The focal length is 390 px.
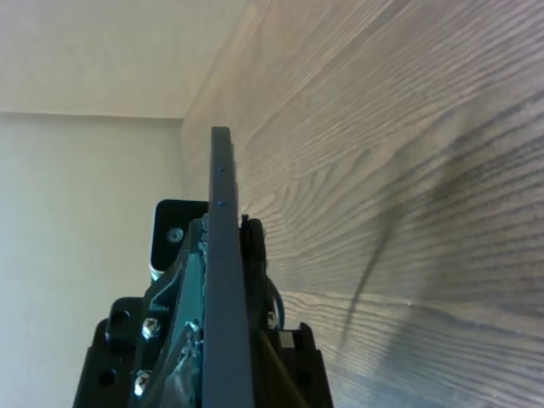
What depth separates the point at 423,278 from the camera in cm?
28.3

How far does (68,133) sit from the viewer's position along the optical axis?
2.774 ft

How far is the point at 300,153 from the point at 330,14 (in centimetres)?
13.8

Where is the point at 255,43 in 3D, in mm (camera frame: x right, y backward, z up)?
(-23, -510, 211)

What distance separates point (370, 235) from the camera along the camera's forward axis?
33.1 cm

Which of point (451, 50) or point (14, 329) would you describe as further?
point (14, 329)

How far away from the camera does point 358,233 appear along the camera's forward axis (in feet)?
1.136

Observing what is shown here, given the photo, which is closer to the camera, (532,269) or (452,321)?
(532,269)

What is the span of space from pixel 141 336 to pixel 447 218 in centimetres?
20.5

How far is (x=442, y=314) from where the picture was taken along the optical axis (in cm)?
27.1

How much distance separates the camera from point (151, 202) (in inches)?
35.78

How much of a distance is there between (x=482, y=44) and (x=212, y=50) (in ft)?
1.576

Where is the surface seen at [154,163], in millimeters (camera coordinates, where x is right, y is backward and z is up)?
(-287, -926, 99)

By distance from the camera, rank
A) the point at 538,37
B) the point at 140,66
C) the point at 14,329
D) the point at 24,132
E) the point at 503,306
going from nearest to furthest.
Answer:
the point at 538,37
the point at 503,306
the point at 140,66
the point at 14,329
the point at 24,132

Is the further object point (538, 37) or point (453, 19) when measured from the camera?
point (453, 19)

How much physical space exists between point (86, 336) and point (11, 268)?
212 mm

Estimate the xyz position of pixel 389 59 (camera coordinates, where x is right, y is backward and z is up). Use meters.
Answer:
(0.087, -0.298, 0.108)

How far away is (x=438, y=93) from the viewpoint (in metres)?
0.261

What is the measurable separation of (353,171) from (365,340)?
149 mm

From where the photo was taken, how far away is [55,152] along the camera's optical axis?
82.9cm

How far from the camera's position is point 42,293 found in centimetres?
77.6

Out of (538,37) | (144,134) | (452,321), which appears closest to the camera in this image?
(538,37)

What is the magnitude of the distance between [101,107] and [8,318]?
47.5cm
